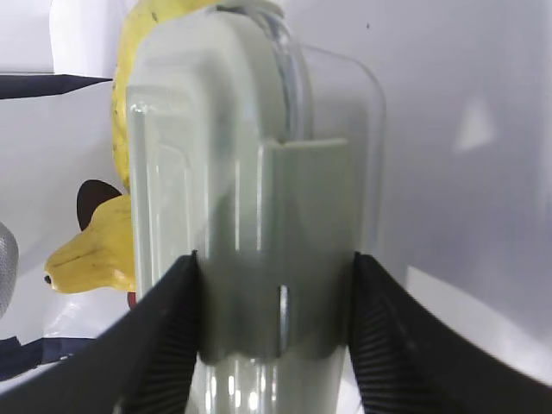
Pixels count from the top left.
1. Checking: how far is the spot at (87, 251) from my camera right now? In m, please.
The depth is 0.266m.
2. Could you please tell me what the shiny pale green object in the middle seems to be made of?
Smooth, glossy plastic
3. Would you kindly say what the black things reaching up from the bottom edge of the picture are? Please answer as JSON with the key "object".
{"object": "gripper fingers"}
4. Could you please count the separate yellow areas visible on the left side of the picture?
There are two separate yellow areas.
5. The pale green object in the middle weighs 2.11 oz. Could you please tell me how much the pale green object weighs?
2.11 oz
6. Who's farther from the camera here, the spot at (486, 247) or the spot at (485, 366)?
The spot at (486, 247) lies farther out.
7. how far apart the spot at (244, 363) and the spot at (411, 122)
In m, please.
Roughly 0.081m in a straight line.
